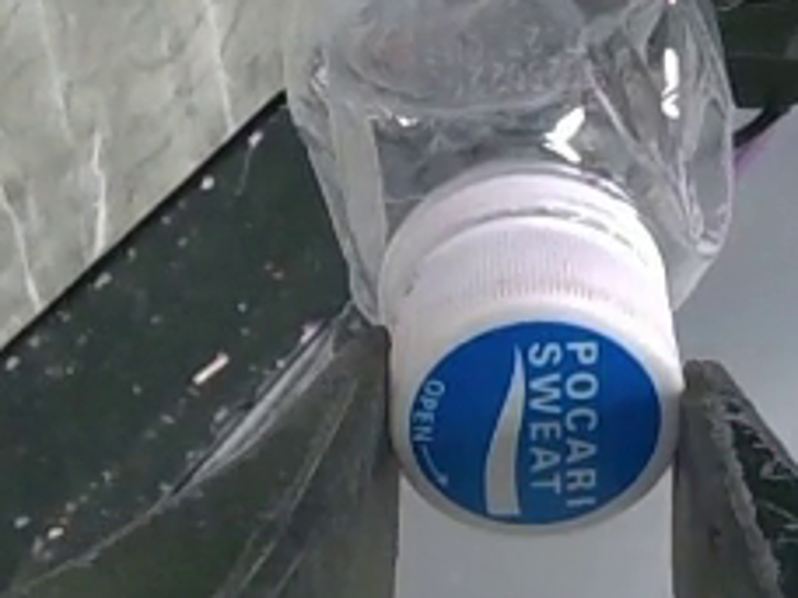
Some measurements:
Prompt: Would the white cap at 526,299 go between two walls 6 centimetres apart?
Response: yes

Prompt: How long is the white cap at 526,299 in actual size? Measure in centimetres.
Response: 3.9

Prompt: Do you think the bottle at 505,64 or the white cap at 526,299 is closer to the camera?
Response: white cap

